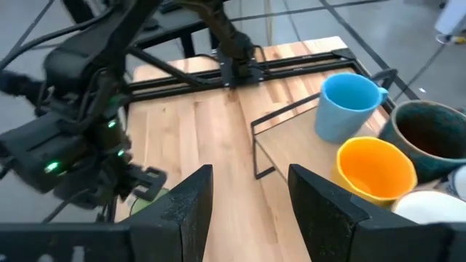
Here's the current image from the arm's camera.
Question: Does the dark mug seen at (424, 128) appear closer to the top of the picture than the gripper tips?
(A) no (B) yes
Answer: B

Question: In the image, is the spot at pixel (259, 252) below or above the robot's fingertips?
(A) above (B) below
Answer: B

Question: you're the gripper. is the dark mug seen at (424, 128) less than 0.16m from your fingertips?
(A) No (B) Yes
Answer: A

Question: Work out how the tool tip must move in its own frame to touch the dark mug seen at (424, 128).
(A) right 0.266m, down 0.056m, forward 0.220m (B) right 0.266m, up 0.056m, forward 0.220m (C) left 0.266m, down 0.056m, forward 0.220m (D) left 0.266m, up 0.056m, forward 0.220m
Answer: A

